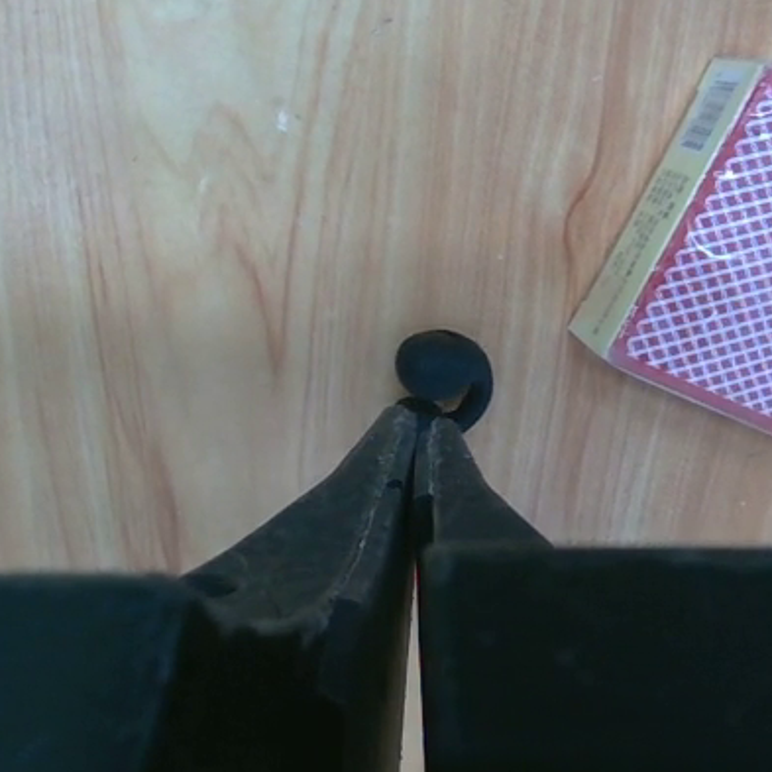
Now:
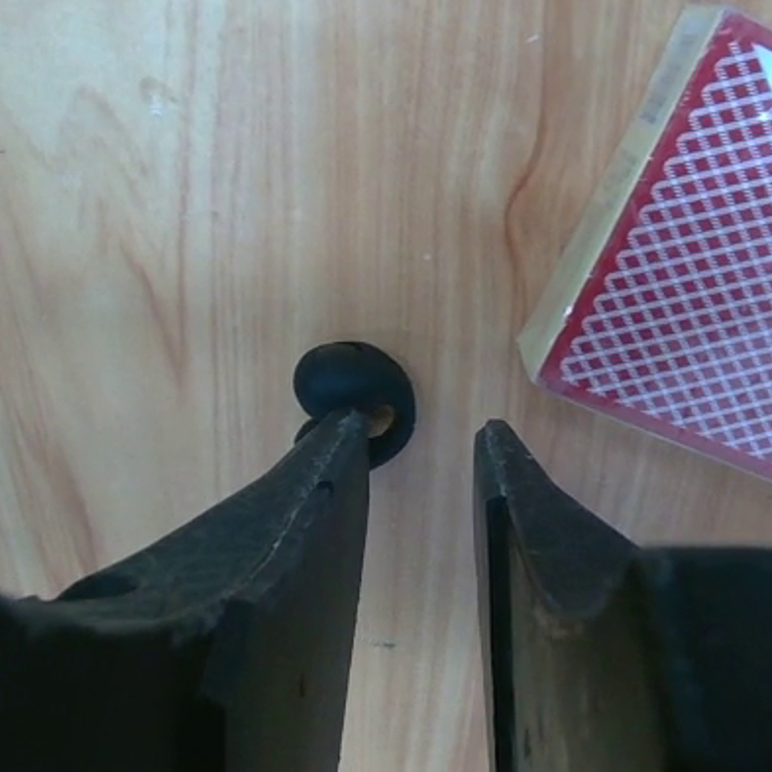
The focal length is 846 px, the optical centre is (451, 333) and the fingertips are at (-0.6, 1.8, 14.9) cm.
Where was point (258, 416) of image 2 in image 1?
[344, 401]
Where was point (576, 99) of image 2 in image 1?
[626, 128]
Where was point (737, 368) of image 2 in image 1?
[756, 343]
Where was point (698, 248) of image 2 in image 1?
[734, 248]
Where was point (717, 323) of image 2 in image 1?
[744, 307]
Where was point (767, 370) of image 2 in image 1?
out of view
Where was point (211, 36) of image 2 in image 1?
[336, 64]
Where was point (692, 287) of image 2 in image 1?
[728, 279]
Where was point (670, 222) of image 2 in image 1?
[716, 228]
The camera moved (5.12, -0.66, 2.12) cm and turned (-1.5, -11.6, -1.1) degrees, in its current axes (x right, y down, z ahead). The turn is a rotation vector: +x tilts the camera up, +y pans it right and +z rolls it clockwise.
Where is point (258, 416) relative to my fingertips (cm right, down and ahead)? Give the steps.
Same point in image 1: (344, 401)
Lens distortion: small
Without the rotation = (344, 401) rotated by (1.5, 11.6, 1.1) degrees = (515, 378)
Shift in x = 515 - 258 = 257 px
Pixels from centre = 515 - 451 = 64 px
Depth = (focal length × move right - pixels from centre × move ahead) / shift = (846 × 5.12 - 64 × 2.12) / 257 = (4331.52 - 135.68) / 257 = 4195.84 / 257 = 16.3 cm
Right of the camera = (x - centre x) × depth / focal length = (258 - 451) × 16.3 / 846 = -3.7 cm
Down from the camera = (y - centre y) × depth / focal length = (416 - 333) × 16.3 / 846 = 1.6 cm
From the fingertips = (right, down, depth) - fingertips = (-3.7, 1.6, 16.3) - (-0.6, 1.8, 14.9) = (-3.1, -0.2, 1.4) cm
Between the fingers? maybe
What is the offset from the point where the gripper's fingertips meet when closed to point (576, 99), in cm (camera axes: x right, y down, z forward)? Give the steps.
Same point in image 1: (626, 128)
Lens distortion: small
Without the rotation = (626, 128) rotated by (1.5, 11.6, 1.1) degrees = (822, 95)
Shift in x = 822 - 576 = 246 px
Pixels from centre = 822 - 451 = 371 px
Depth = (focal length × move right - pixels from centre × move ahead) / shift = (846 × 5.12 - 371 × 2.12) / 246 = (4331.52 - 786.52) / 246 = 3545 / 246 = 14.4 cm
Right of the camera = (x - centre x) × depth / focal length = (576 - 451) × 14.4 / 846 = 2.1 cm
Down from the camera = (y - centre y) × depth / focal length = (99 - 333) × 14.4 / 846 = -4.0 cm
From the fingertips = (right, down, depth) - fingertips = (2.1, -4.0, 14.4) - (-0.6, 1.8, 14.9) = (2.7, -5.8, -0.5) cm
Between the fingers? no
